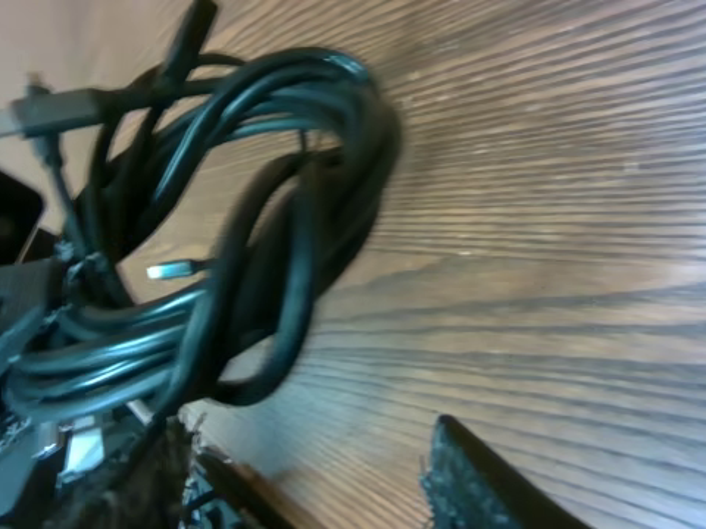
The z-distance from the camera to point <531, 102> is 17 cm.
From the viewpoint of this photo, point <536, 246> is 18 cm away.
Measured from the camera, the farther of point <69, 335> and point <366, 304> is point <366, 304>.
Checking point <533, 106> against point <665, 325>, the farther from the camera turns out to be point <533, 106>.
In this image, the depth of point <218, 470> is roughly 41 cm.
